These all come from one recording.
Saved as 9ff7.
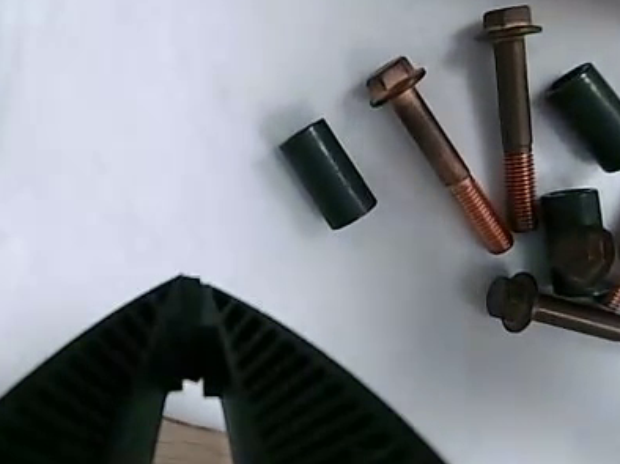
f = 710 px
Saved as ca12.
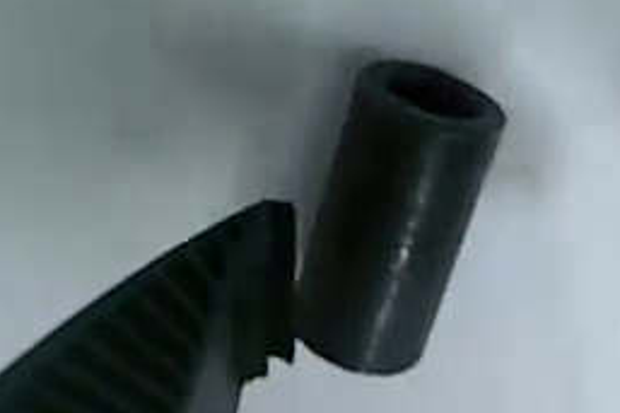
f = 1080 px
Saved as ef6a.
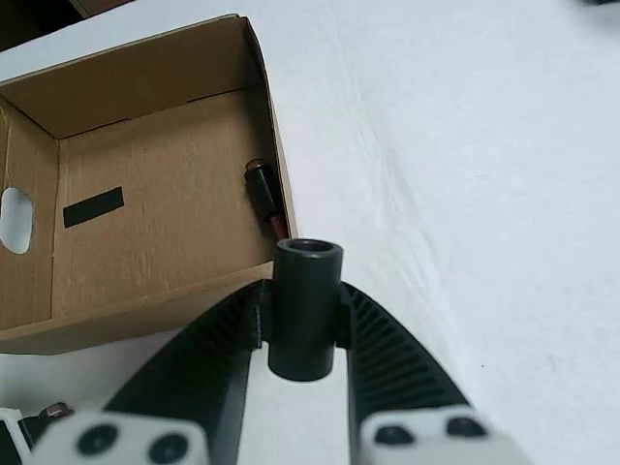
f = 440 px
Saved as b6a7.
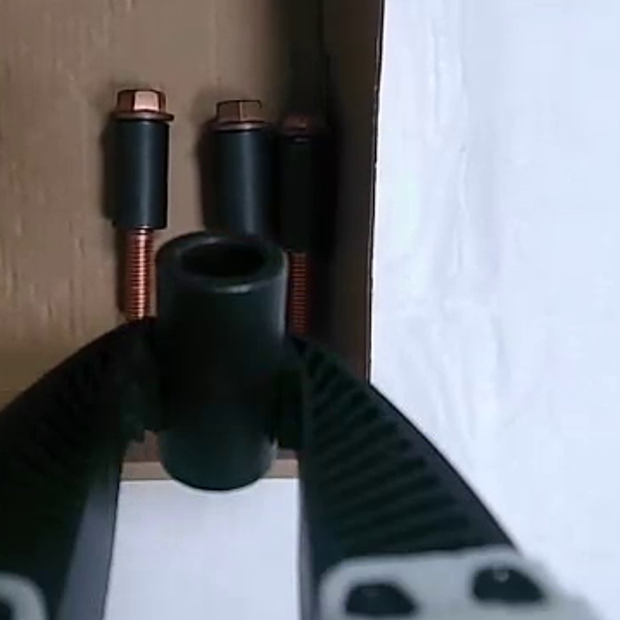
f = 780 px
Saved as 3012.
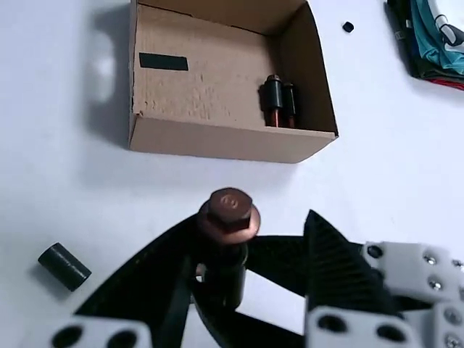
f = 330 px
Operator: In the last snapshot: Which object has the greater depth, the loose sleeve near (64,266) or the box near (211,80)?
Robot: The box.
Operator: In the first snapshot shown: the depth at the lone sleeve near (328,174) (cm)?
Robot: That's 22 cm.
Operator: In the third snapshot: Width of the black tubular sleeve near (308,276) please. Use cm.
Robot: Somewhere near 2 cm.
